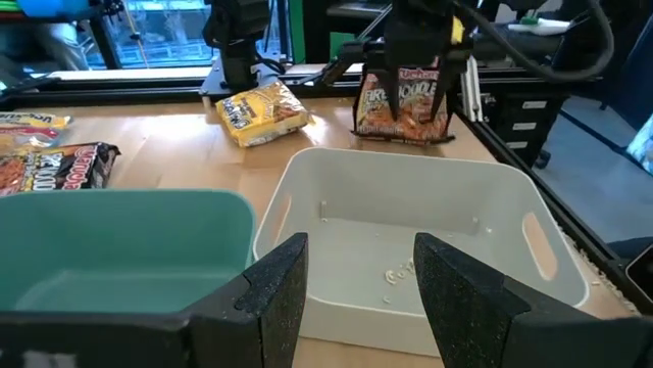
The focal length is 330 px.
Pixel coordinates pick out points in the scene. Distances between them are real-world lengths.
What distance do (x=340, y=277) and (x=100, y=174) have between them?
11.57 inches

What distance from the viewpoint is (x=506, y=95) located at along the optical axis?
596 mm

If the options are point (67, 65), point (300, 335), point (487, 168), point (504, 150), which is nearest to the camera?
point (300, 335)

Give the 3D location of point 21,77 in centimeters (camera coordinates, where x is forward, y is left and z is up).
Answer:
(226.0, 212.2, 76.0)

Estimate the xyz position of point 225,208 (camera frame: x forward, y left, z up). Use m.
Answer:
(0.251, 0.078, -0.016)

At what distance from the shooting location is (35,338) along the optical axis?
0.036m

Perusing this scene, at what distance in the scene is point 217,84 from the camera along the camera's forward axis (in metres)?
0.560

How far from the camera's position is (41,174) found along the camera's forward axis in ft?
1.101

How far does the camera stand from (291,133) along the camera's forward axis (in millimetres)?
479

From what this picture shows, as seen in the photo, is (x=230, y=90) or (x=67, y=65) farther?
(x=67, y=65)

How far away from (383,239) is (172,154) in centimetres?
29.6

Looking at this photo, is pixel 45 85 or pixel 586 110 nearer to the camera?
pixel 45 85

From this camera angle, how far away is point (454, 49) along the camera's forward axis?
0.364 m

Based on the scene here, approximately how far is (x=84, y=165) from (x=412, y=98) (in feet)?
1.284

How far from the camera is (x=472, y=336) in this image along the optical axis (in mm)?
70

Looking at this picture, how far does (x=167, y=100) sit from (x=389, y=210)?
43.6cm

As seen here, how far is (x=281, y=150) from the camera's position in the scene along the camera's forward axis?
1.450 feet

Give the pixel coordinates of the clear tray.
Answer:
(551, 276)
